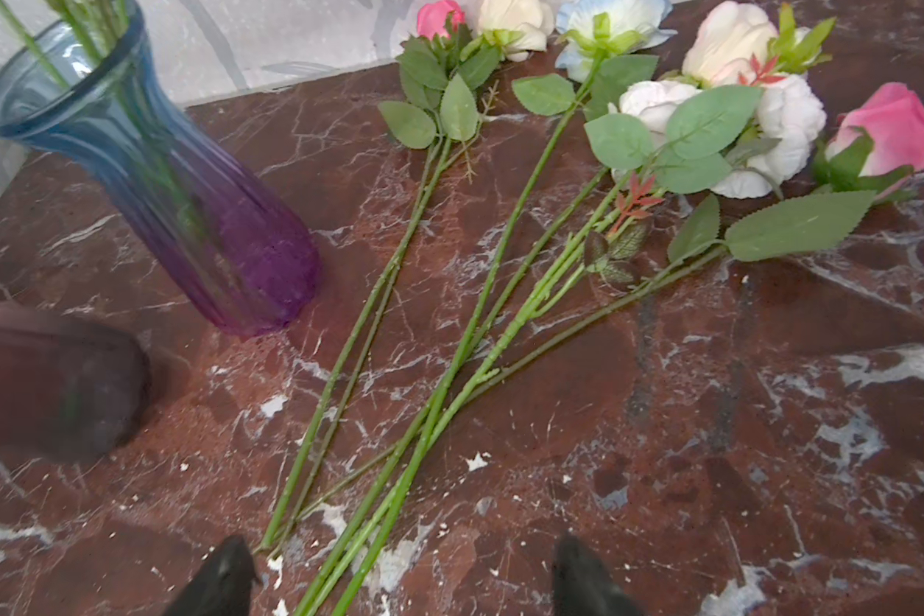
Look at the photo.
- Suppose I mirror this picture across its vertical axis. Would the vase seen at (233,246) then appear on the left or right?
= right
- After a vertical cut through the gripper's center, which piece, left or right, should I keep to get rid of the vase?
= right
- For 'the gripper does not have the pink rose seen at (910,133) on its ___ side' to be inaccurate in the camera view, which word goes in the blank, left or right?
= right
